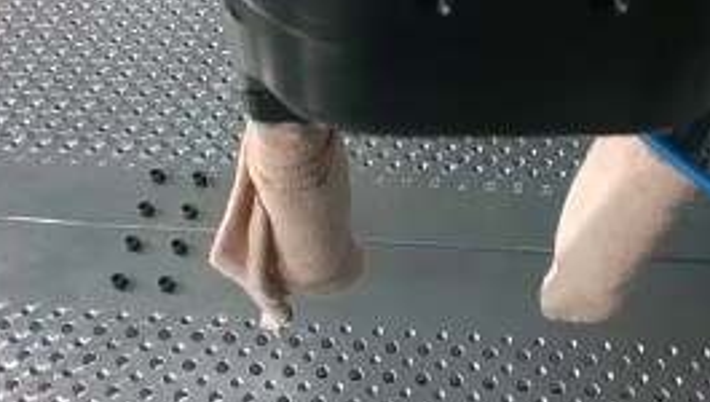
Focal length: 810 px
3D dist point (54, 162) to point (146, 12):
18 cm.
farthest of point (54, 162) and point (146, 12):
Point (146, 12).
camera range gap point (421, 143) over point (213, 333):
9 cm.
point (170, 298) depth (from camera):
53 cm.
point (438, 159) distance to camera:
59 cm.
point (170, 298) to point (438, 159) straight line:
21 cm.
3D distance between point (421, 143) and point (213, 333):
21 cm.
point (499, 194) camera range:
57 cm.
